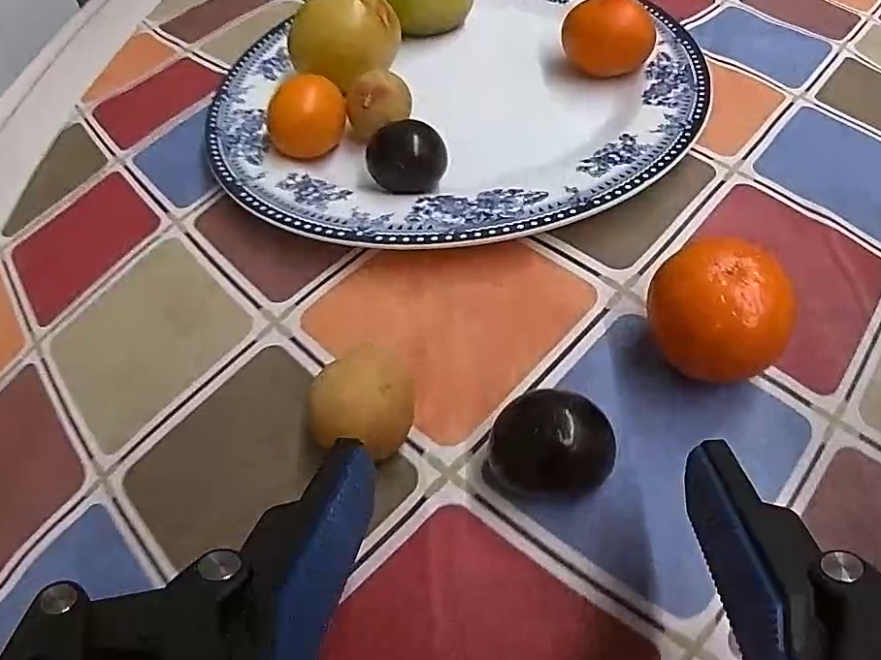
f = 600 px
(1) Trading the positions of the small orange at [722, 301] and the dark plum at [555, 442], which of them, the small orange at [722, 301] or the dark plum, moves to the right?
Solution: the dark plum
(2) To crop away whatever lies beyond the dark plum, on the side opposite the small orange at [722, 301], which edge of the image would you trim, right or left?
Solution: left
